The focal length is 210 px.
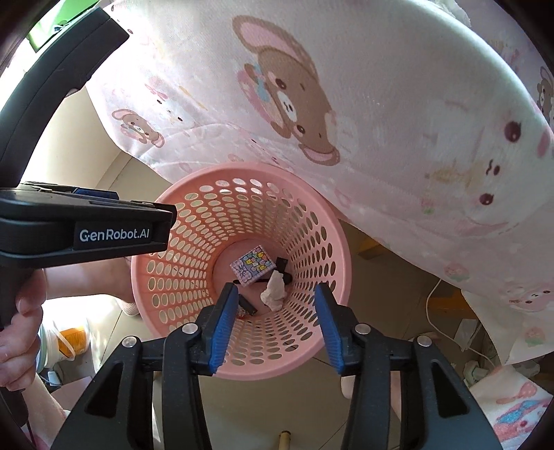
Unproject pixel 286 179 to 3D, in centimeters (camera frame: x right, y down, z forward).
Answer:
(1.0, -6.0, 23.3)

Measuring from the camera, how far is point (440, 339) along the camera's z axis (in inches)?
14.85

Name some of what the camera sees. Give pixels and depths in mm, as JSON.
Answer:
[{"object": "cartoon-print pink cloth", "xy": [398, 121], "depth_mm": 58}, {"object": "crumpled white tissue wad", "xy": [275, 290], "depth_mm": 398}, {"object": "pink perforated plastic basket", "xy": [311, 332], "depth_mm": 219}, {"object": "patterned square packet", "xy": [252, 264], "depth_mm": 400}]

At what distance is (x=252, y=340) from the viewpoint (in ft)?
0.908

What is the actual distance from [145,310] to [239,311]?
0.227m

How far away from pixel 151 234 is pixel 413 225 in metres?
0.147

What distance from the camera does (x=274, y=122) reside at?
0.114 meters

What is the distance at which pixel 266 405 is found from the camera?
35.8 centimetres

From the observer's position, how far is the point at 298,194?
24.4cm

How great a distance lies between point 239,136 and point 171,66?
4.08 inches

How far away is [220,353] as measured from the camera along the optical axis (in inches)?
2.83

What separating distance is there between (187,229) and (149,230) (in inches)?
8.91

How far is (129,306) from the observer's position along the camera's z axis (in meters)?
0.362

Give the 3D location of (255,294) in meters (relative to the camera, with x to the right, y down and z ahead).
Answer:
(-0.043, 0.123, 0.410)

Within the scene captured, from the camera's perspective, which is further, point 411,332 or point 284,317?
point 411,332

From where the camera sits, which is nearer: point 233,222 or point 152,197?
point 233,222

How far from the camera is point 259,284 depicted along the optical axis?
41.6cm

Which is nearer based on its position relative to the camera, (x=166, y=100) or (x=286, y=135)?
(x=286, y=135)
